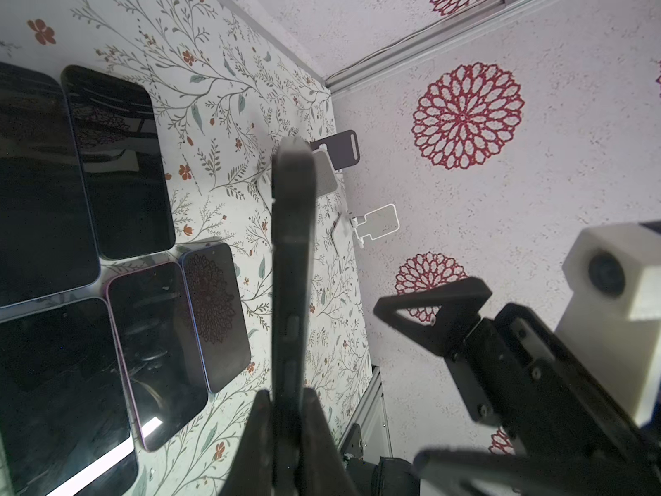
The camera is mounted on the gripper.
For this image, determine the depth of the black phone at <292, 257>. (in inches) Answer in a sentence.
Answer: In camera coordinates, the black phone at <292, 257> has a depth of 2.2 inches.
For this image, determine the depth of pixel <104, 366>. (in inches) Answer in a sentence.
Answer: In camera coordinates, pixel <104, 366> has a depth of 7.4 inches.
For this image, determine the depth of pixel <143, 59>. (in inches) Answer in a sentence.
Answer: In camera coordinates, pixel <143, 59> has a depth of 9.9 inches.
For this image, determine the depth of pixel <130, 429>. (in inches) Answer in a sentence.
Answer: In camera coordinates, pixel <130, 429> has a depth of 8.0 inches.
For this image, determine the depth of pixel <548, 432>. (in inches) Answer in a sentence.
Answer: In camera coordinates, pixel <548, 432> has a depth of 6.7 inches.
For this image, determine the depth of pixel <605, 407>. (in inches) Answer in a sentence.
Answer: In camera coordinates, pixel <605, 407> has a depth of 6.3 inches.
